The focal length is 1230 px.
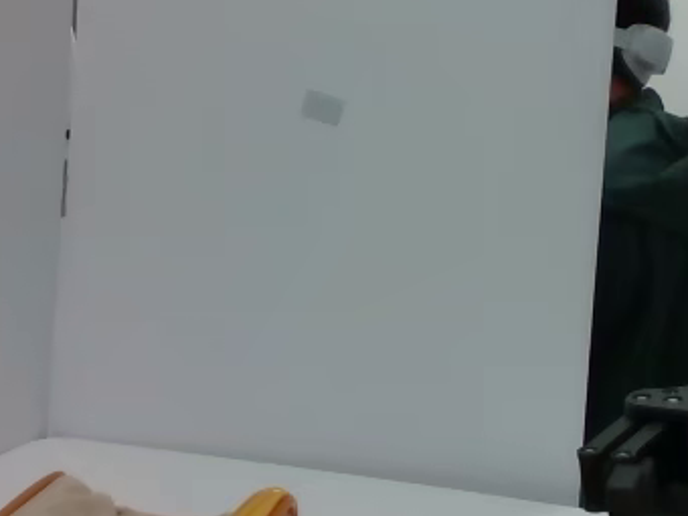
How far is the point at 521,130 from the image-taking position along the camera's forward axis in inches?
34.65

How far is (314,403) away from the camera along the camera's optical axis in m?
0.93

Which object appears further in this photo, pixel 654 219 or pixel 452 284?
pixel 654 219

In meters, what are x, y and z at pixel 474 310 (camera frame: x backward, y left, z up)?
(-0.901, -0.095, -0.038)

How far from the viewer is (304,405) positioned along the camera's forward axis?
36.83 inches

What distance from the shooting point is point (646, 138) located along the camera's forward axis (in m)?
1.59

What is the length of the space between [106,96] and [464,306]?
31.9 cm

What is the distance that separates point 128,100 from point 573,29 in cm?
34.0

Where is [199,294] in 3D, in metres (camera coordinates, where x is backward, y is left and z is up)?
(-0.947, 0.111, -0.028)

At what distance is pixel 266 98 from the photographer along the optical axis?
0.92m

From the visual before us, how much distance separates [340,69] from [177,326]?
23.5cm

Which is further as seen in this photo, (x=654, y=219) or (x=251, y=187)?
(x=654, y=219)

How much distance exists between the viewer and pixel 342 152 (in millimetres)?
912

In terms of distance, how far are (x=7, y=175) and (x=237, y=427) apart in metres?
0.26

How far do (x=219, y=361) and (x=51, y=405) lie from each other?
0.14 m

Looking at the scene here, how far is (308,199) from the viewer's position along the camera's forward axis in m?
0.92

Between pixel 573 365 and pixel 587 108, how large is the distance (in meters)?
0.18

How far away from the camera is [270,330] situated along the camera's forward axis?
937 mm

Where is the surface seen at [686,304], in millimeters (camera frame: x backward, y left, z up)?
(-1514, -418, -56)

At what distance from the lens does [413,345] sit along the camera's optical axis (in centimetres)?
91.3
